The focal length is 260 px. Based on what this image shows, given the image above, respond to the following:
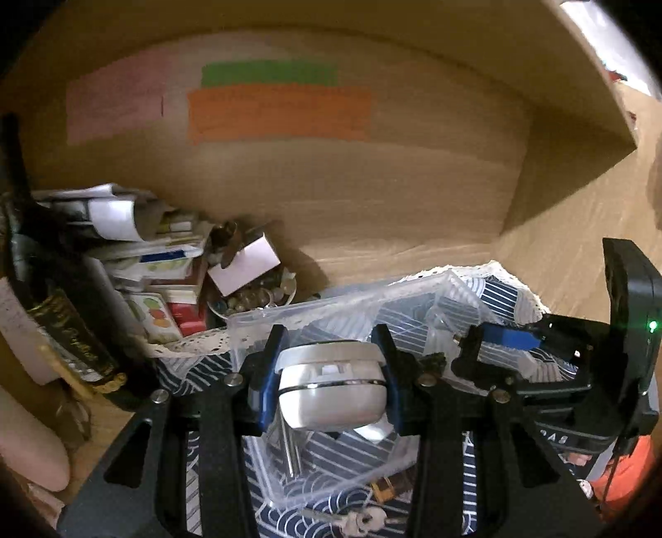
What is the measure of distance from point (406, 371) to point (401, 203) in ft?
0.96

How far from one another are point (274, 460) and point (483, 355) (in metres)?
0.24

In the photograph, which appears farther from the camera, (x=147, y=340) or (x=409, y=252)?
(x=409, y=252)

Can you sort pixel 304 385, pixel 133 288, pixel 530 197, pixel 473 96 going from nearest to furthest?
pixel 304 385
pixel 133 288
pixel 473 96
pixel 530 197

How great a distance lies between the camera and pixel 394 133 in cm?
27.3

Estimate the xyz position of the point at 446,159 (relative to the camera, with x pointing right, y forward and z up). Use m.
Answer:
(0.163, 0.311, 0.152)

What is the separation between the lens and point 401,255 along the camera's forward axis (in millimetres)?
395

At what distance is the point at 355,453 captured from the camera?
178 millimetres

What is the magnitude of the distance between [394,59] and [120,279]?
35.7cm

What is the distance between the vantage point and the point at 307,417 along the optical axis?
0.242ft

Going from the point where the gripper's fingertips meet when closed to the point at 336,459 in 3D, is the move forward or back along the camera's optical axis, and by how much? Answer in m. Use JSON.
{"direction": "forward", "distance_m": 0.042}

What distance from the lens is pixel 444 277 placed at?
28.1 cm

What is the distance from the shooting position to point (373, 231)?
1.161ft

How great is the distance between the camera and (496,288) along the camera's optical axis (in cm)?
34.6

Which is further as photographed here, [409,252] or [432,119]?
[409,252]

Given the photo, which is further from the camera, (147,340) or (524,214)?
(524,214)

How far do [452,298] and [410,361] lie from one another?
22.9 cm

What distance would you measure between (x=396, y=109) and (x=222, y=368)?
34.6 centimetres

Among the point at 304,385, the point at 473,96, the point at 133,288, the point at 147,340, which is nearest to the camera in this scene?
the point at 304,385

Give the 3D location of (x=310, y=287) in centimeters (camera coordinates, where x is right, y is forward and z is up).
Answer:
(-3.0, 37.7, -3.0)

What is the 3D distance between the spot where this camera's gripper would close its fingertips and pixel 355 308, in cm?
18.3

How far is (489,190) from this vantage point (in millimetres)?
358

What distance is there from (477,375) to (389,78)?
1.000ft

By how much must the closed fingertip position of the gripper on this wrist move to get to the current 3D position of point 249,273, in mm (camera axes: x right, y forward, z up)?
(-83, 119, 29)

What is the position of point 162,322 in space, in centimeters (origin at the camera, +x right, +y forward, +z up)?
(-16.7, 20.8, -5.5)

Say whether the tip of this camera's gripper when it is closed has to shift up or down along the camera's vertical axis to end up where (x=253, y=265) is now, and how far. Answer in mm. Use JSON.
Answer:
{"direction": "up", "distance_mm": 36}

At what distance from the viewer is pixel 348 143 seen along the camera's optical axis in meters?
0.27
